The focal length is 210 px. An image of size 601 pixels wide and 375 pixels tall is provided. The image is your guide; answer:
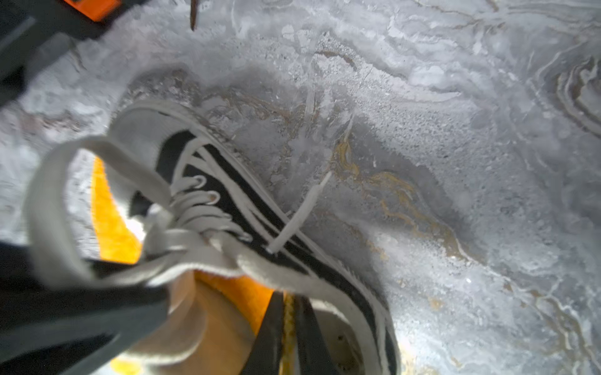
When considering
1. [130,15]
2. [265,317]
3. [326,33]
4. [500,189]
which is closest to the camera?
[265,317]

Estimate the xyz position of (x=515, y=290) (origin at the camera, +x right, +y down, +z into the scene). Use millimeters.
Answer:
(155, 69, 145)

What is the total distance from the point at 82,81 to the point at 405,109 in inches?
14.27

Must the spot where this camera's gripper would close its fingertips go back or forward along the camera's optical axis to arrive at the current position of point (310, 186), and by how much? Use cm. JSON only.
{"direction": "forward", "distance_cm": 8.8}

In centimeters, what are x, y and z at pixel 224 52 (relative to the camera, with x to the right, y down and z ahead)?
(-6.7, -12.2, 21.1)

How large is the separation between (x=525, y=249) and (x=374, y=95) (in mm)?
148

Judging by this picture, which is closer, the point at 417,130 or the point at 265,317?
the point at 265,317

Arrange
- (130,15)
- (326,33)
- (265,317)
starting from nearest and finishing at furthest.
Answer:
(265,317)
(326,33)
(130,15)

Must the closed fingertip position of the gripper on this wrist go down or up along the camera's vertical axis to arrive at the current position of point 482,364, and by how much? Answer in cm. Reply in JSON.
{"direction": "down", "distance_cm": 6.8}

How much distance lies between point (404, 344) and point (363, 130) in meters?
0.16

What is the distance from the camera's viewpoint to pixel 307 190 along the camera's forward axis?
184 millimetres

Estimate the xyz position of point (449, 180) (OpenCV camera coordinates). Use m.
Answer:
(0.120, -0.002, 0.159)

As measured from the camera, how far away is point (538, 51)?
0.15 meters

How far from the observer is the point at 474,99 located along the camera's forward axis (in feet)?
0.52

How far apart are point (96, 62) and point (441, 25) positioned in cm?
36.4

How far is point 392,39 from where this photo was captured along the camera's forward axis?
0.17 meters

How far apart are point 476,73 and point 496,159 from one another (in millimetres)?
62

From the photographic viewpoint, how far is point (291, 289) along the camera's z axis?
9.6 cm

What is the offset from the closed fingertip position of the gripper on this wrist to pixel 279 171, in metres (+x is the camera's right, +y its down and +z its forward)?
(-0.011, -0.060, 0.095)

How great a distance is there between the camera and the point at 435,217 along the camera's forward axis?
159mm

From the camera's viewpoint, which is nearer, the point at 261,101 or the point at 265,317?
the point at 265,317

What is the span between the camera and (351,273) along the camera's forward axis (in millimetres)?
171

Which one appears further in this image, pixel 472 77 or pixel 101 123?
pixel 101 123

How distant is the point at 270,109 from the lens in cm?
19.6

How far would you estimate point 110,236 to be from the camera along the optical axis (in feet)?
0.73

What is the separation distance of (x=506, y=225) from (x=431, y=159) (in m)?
0.07

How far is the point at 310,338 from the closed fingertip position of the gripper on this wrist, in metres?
0.03
